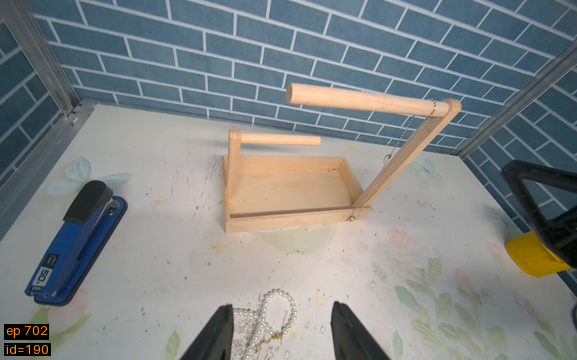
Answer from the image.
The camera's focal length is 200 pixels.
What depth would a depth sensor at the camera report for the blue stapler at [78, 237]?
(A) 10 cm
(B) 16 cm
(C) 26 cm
C
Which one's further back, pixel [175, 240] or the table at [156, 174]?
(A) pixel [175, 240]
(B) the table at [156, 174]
B
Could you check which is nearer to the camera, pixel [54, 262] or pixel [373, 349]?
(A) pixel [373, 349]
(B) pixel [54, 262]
A
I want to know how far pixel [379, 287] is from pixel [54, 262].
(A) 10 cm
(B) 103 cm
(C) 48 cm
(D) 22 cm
C
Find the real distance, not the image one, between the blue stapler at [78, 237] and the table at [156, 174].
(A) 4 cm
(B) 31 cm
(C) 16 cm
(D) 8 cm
C
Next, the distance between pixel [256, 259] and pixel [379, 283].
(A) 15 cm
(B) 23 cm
B
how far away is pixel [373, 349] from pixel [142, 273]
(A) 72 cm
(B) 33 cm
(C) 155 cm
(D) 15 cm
B
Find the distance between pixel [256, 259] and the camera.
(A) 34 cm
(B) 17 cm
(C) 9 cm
A
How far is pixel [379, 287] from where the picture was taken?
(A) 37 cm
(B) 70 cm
A
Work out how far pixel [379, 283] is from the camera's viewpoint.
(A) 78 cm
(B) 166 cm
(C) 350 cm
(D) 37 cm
D
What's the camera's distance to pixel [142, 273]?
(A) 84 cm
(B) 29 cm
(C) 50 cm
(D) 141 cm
B
